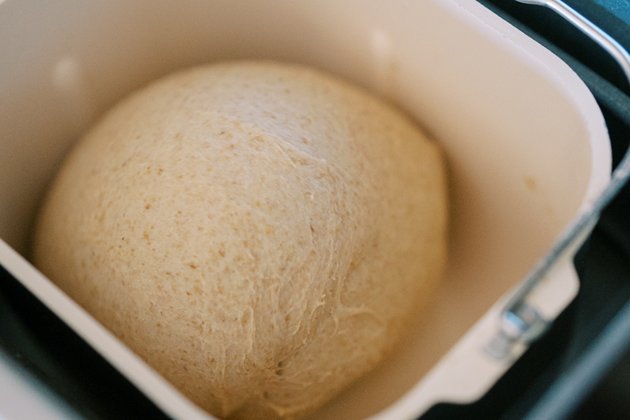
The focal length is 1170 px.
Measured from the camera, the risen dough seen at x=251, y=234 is 35.2 cm away.
